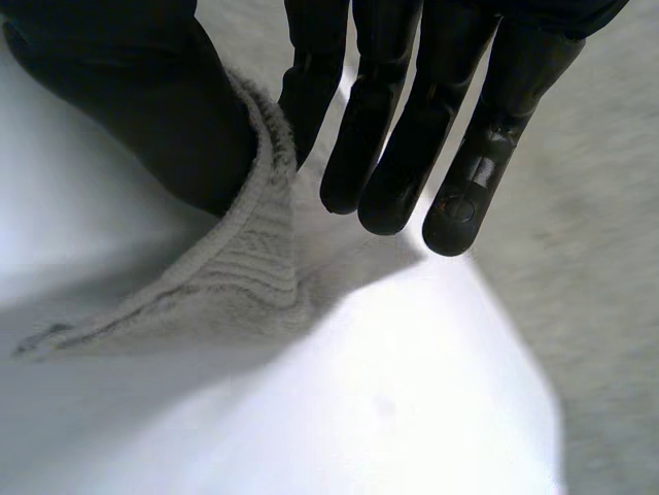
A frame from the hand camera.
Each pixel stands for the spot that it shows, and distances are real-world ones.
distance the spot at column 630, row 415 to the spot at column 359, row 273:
501 millimeters.
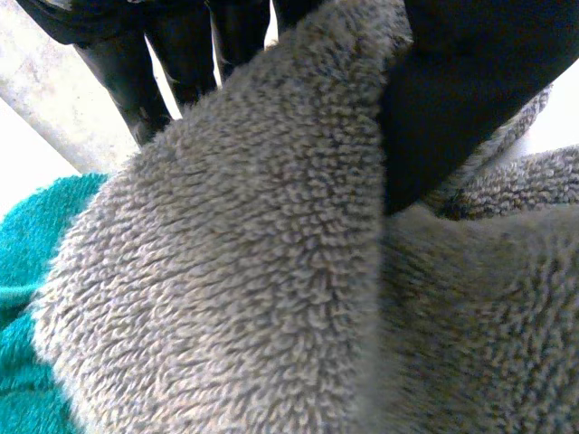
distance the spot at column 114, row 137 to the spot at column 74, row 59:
107 millimeters.
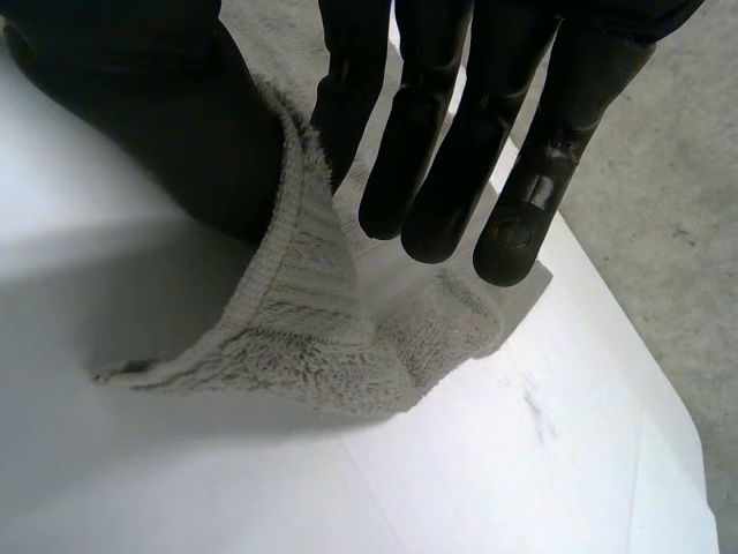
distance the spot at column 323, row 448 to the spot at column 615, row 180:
562 millimeters.
